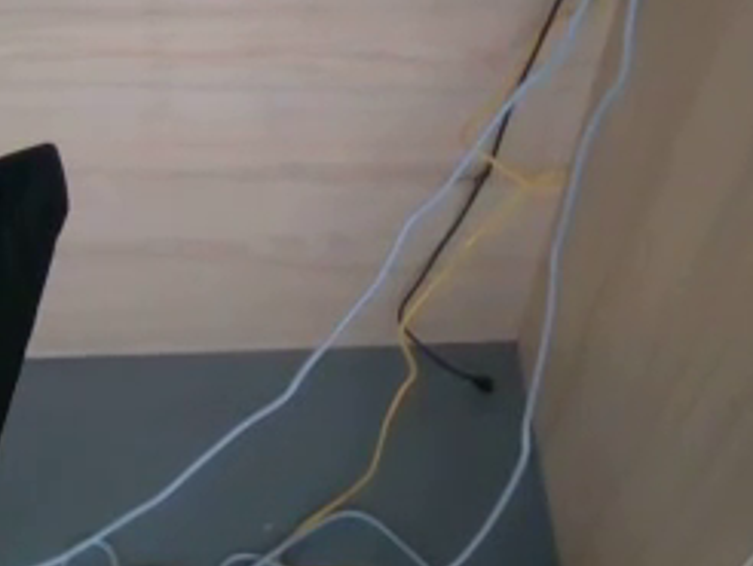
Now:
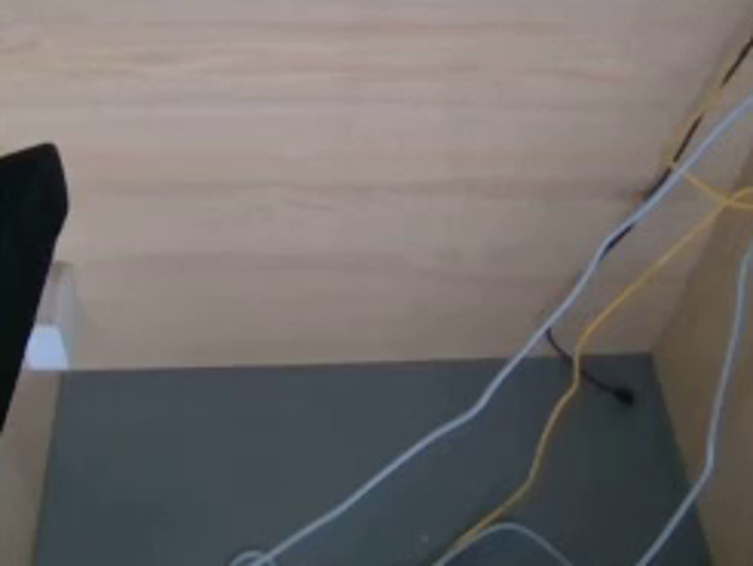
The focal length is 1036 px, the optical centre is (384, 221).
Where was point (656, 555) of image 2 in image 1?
[499, 541]
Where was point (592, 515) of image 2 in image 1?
[437, 502]
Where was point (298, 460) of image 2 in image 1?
[146, 447]
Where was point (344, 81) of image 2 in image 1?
[141, 65]
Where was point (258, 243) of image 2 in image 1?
[90, 230]
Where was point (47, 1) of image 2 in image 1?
out of view
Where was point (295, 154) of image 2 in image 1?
[107, 140]
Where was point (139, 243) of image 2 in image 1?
out of view
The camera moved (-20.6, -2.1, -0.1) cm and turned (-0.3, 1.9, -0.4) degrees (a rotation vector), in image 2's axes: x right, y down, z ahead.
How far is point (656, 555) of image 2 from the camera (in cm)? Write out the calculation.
Match in image 1: (499, 541)
Lens distortion: small
With the camera's turn undone = (499, 541) rotated by (0.3, -1.9, 0.4) degrees = (462, 535)
Parallax in x = 462 - 656 = -194 px
Pixels from centre = 462 - 384 = 78 px
Depth = (focal length * move right - pixels from centre * move ahead) / parallax = (1036 * (-20.6) - 78 * (-0.1)) / (-194) = (-21341.6 - (-7.8)) / (-194) = -21333.8 / (-194) = 110.0 cm
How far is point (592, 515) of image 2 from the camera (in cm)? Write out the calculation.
Match in image 1: (437, 502)
Lens distortion: small
With the camera's turn undone = (437, 502) rotated by (0.3, -1.9, 0.4) degrees = (401, 496)
Parallax in x = 401 - 592 = -191 px
Pixels from centre = 401 - 384 = 17 px
Depth = (focal length * move right - pixels from centre * move ahead) / parallax = (1036 * (-20.6) - 17 * (-0.1)) / (-191) = (-21341.6 - (-1.7)) / (-191) = -21339.9 / (-191) = 111.7 cm
